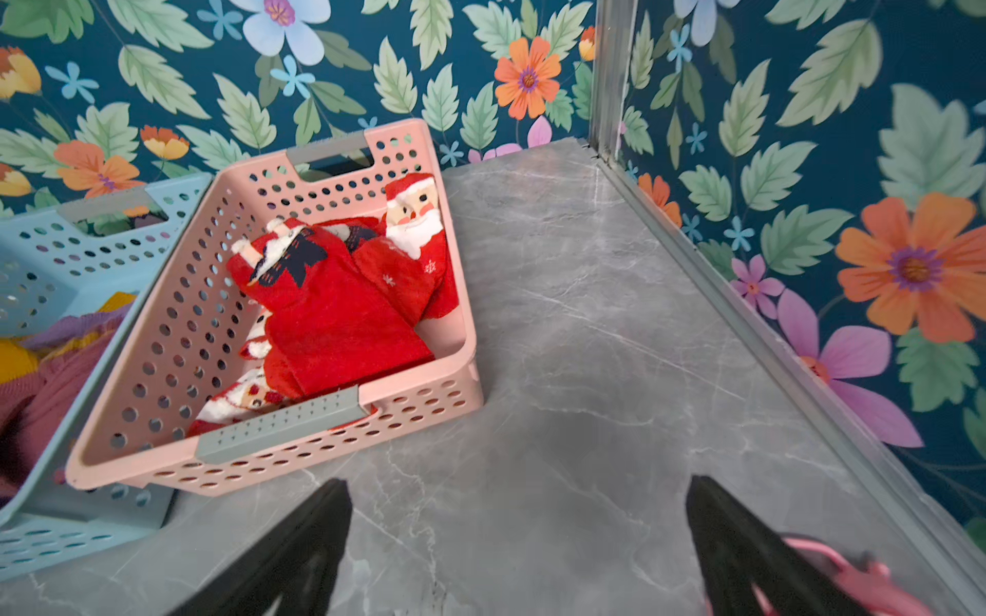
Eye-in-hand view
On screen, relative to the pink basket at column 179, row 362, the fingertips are lower.
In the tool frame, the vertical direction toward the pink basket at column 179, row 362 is down.
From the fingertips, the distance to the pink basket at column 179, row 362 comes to 27.4 centimeters.
